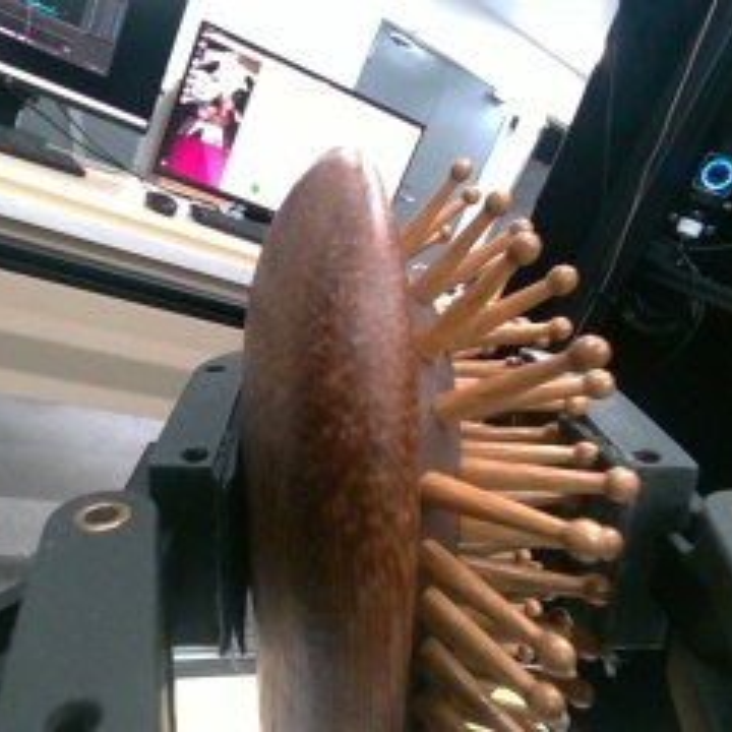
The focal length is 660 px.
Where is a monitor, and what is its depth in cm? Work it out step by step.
Pixel: (260, 114)
Edge pixels: (248, 215), (314, 74)
Span in pixels = √((314 - 248)² + (215 - 74)²) = 156 px
Physical span ≈ 37.1 cm
Depth = focal length × physical span / span in pixels = 660 × 37.1 / 156 = 157.0 cm
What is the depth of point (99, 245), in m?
1.178
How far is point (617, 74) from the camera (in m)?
1.166
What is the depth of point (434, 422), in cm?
9.0
